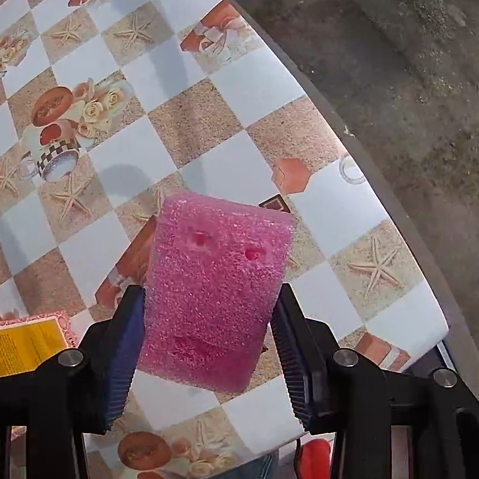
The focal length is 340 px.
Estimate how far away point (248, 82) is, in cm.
29.0
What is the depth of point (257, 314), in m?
0.104
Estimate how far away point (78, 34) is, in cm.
33.2
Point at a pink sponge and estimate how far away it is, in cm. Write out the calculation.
Location: (219, 255)
Edges: (147, 279), (273, 306)
Span in pixels = sqrt((273 - 147)**2 + (306 - 279)**2) = 129 px
True span ~ 4.2 cm
Distance = focal length * true span / span in pixels = 340 * 4.2 / 129 = 11.1 cm
